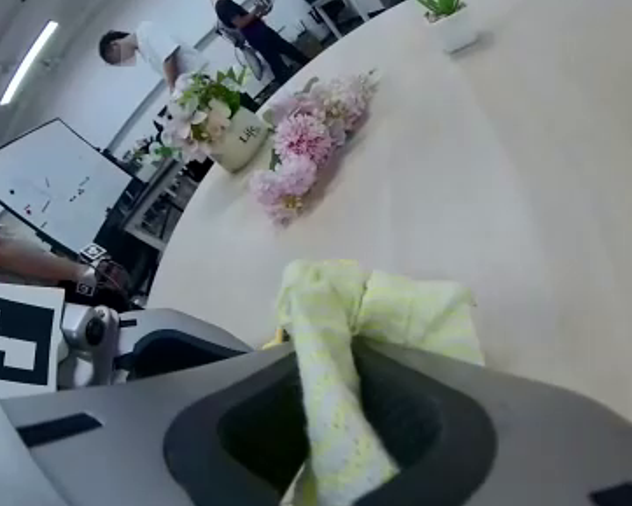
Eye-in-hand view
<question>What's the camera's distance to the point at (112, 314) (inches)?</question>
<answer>The picture puts the point at (112, 314) at a depth of 6.9 inches.</answer>
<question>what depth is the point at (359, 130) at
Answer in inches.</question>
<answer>The picture puts the point at (359, 130) at a depth of 11.2 inches.</answer>
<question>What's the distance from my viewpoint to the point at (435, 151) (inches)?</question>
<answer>The distance between the camera and the point at (435, 151) comes out to 7.7 inches.</answer>
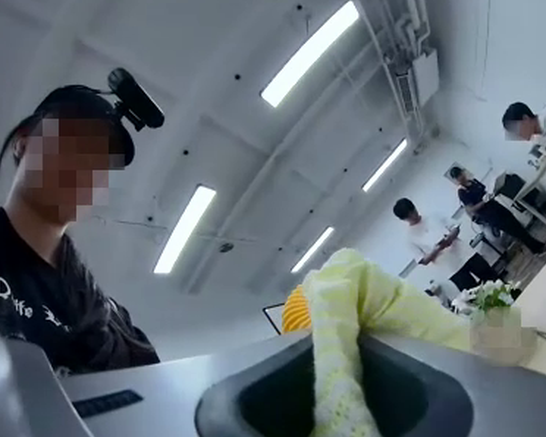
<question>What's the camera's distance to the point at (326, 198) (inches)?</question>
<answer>The picture puts the point at (326, 198) at a depth of 178.2 inches.</answer>
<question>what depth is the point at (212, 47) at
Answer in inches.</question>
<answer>The picture puts the point at (212, 47) at a depth of 84.7 inches.</answer>
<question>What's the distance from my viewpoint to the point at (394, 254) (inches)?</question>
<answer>The distance between the camera and the point at (394, 254) comes out to 175.9 inches.</answer>
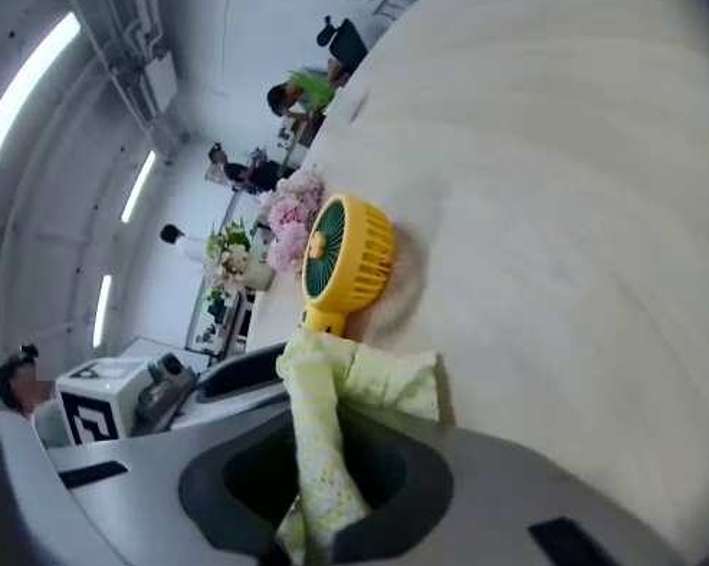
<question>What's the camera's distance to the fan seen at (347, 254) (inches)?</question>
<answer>The picture puts the fan seen at (347, 254) at a depth of 4.8 inches.</answer>
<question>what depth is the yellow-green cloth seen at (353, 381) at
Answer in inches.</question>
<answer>The picture puts the yellow-green cloth seen at (353, 381) at a depth of 3.9 inches.</answer>
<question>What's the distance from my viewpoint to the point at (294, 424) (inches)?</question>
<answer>The distance between the camera and the point at (294, 424) comes out to 2.9 inches.</answer>
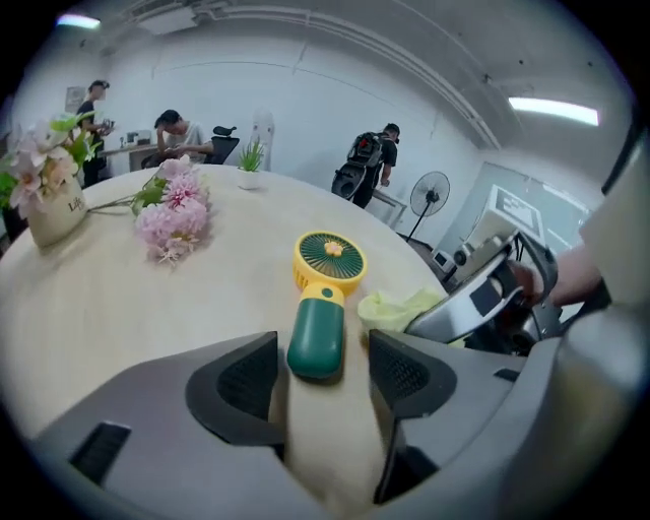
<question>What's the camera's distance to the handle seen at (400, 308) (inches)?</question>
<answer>The picture puts the handle seen at (400, 308) at a depth of 4.3 inches.</answer>
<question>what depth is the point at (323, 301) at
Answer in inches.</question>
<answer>The picture puts the point at (323, 301) at a depth of 4.6 inches.</answer>
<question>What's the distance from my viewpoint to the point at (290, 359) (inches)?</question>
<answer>The distance between the camera and the point at (290, 359) comes out to 3.4 inches.</answer>
